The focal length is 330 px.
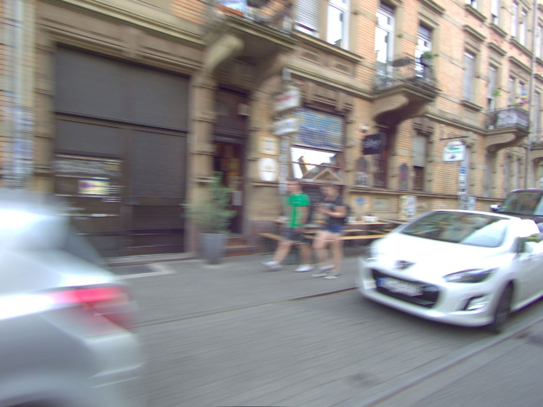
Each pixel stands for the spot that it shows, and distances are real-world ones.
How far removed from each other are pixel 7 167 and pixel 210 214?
3331mm

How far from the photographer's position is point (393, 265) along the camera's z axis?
4.37m

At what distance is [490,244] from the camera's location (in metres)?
4.44

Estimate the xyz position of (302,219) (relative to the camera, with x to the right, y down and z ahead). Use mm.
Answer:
(558, 284, 6168)

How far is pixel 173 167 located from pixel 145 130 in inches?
47.7

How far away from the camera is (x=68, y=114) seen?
5.66m

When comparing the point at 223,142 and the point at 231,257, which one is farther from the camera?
the point at 223,142

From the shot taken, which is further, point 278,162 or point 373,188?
point 373,188

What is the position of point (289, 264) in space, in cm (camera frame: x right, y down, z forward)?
(36, 116, 665)

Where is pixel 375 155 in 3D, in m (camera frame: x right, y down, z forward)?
(3.47, -1.57, 11.50)

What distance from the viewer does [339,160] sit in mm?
9912

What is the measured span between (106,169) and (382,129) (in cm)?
868

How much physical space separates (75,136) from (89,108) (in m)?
0.54

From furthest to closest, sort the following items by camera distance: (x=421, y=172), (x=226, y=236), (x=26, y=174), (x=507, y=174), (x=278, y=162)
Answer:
(x=507, y=174)
(x=421, y=172)
(x=278, y=162)
(x=226, y=236)
(x=26, y=174)

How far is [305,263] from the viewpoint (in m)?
6.42

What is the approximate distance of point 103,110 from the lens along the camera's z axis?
5915 mm

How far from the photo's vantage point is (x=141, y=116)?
642 cm

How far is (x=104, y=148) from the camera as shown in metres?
6.04

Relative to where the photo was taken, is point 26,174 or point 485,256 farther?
point 26,174

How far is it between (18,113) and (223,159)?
15.3 feet

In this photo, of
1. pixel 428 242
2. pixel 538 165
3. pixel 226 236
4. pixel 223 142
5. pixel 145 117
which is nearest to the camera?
pixel 428 242

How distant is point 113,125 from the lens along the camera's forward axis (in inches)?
240

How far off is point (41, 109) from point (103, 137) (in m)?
1.01
